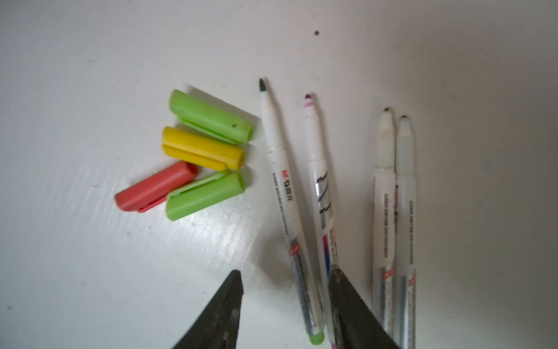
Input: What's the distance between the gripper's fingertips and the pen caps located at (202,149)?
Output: ~7.2 cm
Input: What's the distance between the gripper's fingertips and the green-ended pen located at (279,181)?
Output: ~4.6 cm
